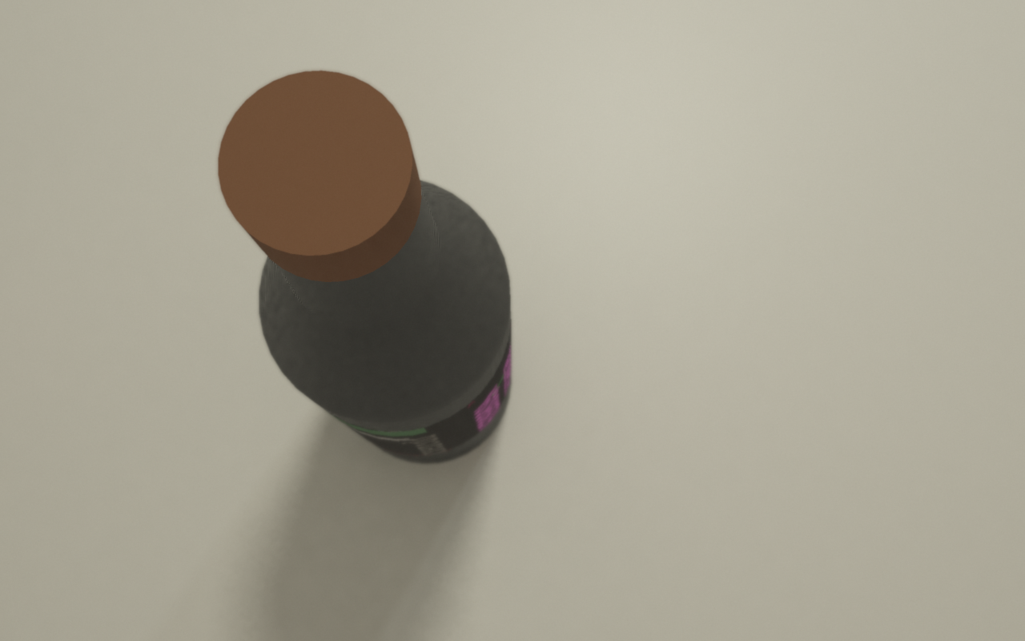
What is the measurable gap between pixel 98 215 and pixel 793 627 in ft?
0.96

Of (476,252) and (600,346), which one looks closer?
(476,252)

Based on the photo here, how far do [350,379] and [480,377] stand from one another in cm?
3.4

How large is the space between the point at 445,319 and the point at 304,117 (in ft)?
0.23

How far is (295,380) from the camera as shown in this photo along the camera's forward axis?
0.25 metres

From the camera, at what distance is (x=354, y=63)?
419 millimetres

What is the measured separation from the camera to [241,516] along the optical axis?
1.262ft

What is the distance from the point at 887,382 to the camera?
394mm

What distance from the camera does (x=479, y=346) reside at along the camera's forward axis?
247 millimetres

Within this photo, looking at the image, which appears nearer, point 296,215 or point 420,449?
point 296,215

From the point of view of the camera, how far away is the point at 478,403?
29.0 centimetres

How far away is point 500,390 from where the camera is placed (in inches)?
12.72

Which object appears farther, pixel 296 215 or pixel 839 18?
pixel 839 18

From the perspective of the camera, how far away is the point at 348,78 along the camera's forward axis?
171mm

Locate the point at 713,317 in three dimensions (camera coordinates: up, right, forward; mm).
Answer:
(1, 74, 399)

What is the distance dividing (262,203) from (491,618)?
0.804 feet

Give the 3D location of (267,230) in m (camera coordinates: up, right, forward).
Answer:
(0.014, -0.037, 0.166)

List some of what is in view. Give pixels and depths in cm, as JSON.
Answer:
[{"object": "bottle", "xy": [369, 268], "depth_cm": 17.9}]
